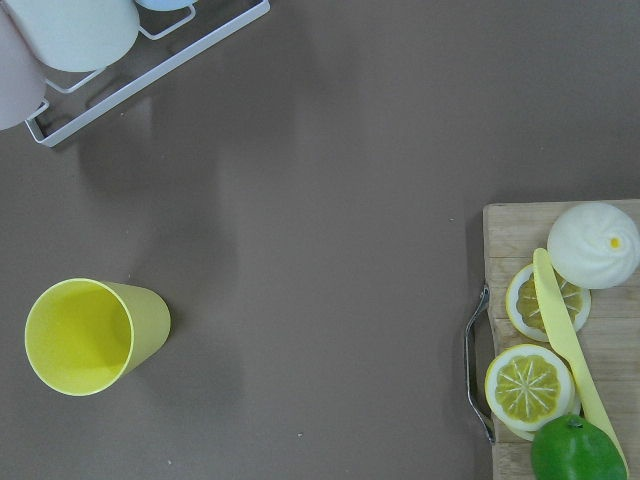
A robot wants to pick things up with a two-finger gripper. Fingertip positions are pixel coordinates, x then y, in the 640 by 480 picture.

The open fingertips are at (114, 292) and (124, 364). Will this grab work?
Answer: No

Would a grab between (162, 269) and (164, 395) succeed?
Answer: No

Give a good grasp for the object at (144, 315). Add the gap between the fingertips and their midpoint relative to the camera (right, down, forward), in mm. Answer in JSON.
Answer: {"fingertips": [[89, 270], [115, 394]], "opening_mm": 90, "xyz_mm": [-155, 63, 331]}

